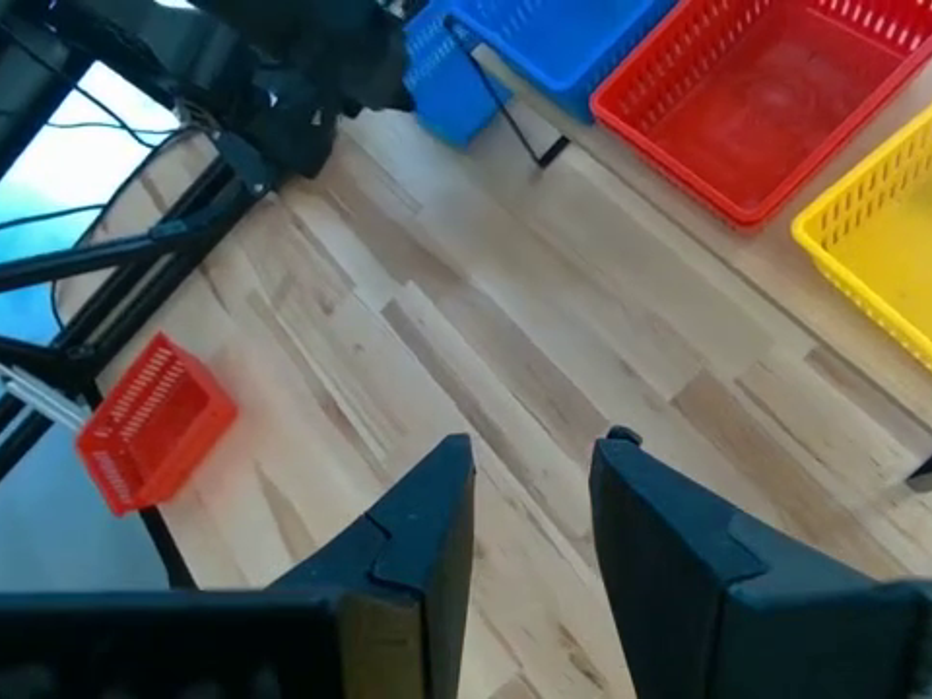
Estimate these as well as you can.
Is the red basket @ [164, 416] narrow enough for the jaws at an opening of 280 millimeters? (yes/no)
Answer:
Yes
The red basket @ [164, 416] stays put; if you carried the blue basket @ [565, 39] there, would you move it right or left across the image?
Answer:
left
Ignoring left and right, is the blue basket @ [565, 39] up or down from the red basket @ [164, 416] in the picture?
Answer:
up
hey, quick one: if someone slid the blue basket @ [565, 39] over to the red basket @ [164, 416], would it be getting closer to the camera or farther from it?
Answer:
farther
